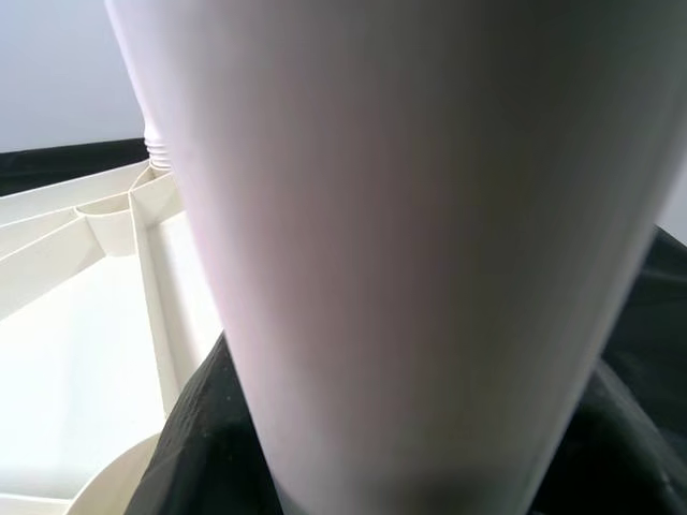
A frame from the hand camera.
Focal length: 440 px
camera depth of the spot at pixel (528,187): 1.8 in
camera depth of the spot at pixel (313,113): 1.7 in
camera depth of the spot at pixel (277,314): 2.2 in
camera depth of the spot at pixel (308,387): 2.3 in
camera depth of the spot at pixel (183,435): 2.3 in
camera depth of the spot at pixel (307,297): 2.1 in
